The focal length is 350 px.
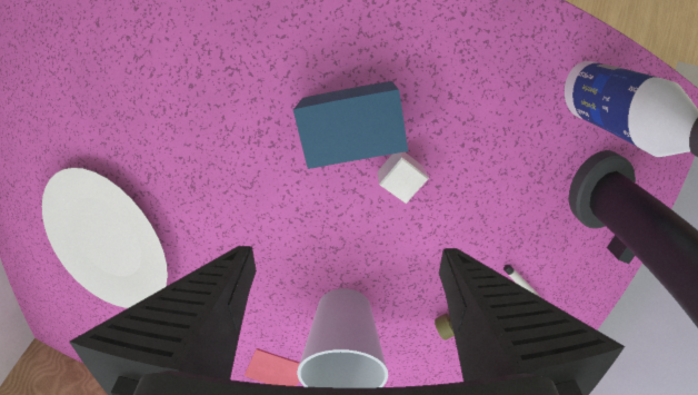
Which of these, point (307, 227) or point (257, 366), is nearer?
point (307, 227)

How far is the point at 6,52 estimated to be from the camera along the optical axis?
0.843ft

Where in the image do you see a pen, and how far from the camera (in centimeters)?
[518,278], 37.2 centimeters

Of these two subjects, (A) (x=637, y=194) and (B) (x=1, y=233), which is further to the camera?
(B) (x=1, y=233)

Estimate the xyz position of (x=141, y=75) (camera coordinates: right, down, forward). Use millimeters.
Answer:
(-201, -115, 282)

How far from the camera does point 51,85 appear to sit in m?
0.281

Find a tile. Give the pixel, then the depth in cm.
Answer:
(272,368), 45.7 cm

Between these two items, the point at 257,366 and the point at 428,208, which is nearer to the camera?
the point at 428,208

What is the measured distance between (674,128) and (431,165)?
215 millimetres

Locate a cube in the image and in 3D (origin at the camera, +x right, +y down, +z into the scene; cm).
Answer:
[620,250], at (33.7, 7.1, 34.0)

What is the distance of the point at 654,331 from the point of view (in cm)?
36.1

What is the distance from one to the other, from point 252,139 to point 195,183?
81 millimetres

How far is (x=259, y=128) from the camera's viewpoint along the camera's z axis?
0.307 meters

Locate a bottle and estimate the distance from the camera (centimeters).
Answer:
[642, 110], 18.0 centimeters

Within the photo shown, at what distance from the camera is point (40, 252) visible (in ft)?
1.270

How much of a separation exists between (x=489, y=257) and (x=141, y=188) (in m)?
0.393

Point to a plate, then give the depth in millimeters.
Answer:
[102,237], 362 millimeters

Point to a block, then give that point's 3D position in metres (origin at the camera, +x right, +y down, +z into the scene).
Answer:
(351, 125), at (0.002, -0.053, 0.254)

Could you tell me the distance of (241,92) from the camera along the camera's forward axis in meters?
0.292

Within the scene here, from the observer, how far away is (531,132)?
0.304 m

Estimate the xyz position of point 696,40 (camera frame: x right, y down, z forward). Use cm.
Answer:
(173.8, -76.1, 99.1)

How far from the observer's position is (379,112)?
0.250 m

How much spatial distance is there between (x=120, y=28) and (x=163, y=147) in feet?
0.425
